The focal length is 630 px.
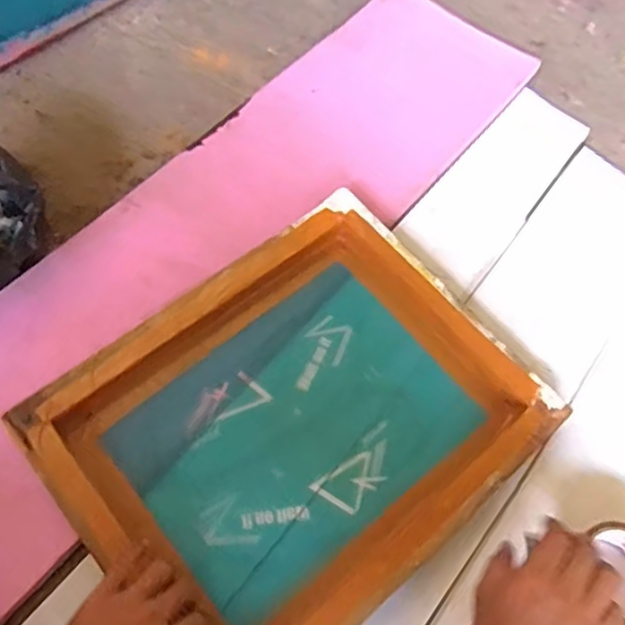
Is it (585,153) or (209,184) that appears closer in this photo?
(209,184)

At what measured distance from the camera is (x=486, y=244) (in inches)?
31.60

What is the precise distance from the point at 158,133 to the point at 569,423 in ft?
2.06

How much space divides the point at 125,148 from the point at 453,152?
440mm

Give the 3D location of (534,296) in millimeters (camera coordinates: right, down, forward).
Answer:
(270, -20, 779)

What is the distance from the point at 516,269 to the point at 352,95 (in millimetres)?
338

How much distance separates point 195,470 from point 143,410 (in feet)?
0.28

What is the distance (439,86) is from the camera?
0.90 meters

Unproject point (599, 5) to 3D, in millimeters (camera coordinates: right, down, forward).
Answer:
(464, -498, 1023)

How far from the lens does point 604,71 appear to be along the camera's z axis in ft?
3.14

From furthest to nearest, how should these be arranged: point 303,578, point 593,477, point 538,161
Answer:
1. point 538,161
2. point 593,477
3. point 303,578

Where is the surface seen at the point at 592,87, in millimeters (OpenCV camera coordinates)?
(413, -333, 936)

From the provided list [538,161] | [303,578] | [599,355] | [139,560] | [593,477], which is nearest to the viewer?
[139,560]

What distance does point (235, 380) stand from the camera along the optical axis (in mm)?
692

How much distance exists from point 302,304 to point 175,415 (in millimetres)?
193

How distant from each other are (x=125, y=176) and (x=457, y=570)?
0.60m

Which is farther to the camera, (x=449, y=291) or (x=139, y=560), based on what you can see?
(x=449, y=291)

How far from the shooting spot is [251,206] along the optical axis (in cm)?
80.0

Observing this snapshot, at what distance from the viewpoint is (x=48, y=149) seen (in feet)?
2.64

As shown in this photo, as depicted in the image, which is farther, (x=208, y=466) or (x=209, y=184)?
(x=209, y=184)

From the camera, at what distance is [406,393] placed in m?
0.70

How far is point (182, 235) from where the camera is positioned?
762 mm

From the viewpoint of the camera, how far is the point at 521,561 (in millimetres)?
537
